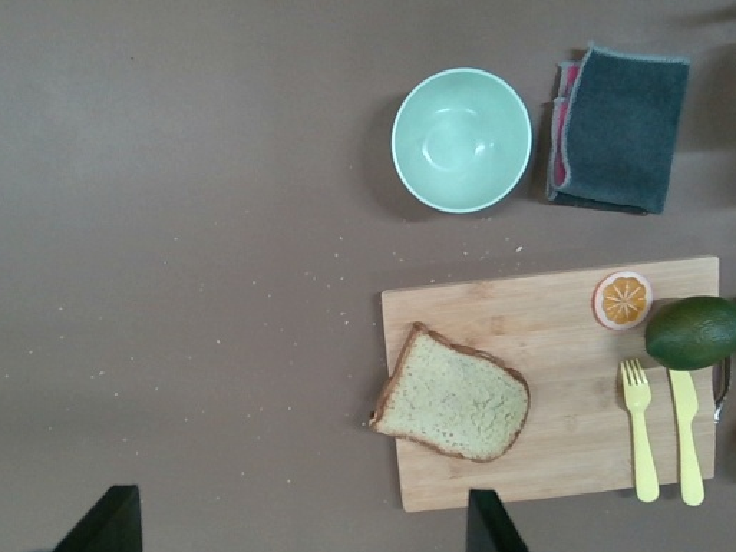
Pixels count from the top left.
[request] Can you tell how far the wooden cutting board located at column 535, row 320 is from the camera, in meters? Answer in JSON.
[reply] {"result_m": 0.546}
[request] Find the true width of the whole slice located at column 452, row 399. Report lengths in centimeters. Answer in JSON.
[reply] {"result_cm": 14.0}
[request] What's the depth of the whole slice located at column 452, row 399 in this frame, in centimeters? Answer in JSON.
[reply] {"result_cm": 54.3}
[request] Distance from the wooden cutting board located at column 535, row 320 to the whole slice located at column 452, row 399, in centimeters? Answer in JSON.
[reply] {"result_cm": 11.3}
